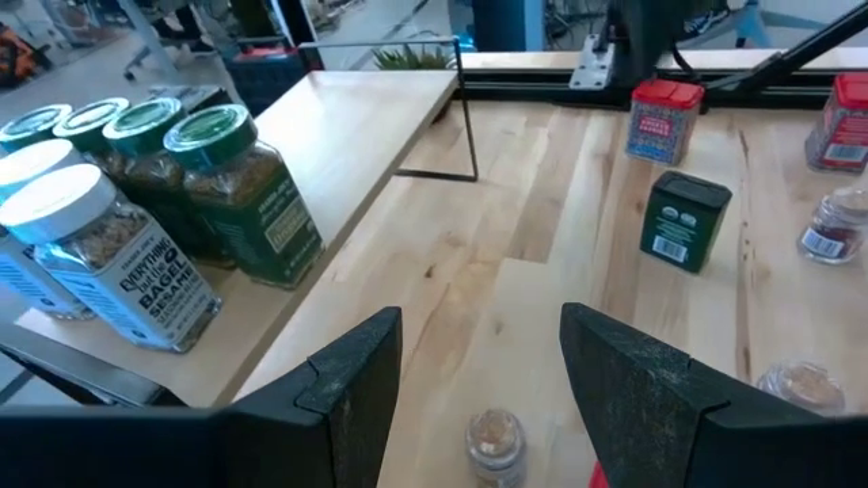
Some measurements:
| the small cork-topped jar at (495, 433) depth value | 0.283 meters. |
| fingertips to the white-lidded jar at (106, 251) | 0.195 meters. |
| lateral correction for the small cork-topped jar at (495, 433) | Right 0.028 meters. |
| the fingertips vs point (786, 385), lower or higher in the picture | Higher. |
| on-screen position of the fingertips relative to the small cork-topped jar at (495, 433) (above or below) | Above. |
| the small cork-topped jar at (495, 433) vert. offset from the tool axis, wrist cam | Down 0.154 meters. |
